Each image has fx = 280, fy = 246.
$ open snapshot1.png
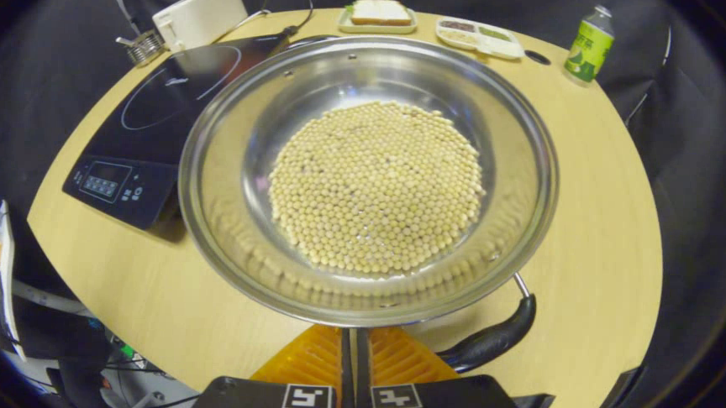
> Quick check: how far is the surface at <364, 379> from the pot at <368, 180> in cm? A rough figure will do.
Around 13 centimetres.
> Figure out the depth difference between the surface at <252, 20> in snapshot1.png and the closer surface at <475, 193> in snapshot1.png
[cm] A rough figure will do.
Around 35 centimetres.
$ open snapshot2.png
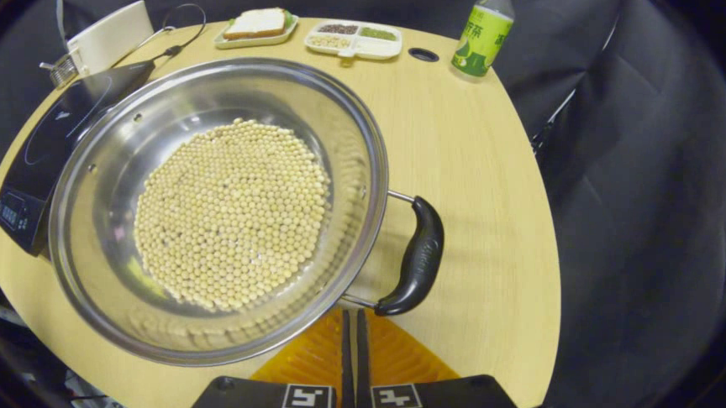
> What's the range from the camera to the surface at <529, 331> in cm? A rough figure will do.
Around 18 centimetres.
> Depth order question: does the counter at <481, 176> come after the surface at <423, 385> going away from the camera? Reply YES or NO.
YES.
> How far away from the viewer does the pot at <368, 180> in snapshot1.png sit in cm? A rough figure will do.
Around 18 centimetres.
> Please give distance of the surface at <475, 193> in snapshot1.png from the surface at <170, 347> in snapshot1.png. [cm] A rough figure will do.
Around 28 centimetres.
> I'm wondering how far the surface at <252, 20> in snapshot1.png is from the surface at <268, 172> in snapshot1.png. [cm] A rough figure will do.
Around 68 centimetres.
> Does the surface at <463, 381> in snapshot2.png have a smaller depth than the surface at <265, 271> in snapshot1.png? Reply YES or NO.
YES.
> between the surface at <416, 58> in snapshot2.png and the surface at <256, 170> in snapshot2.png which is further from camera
The surface at <416, 58> in snapshot2.png.
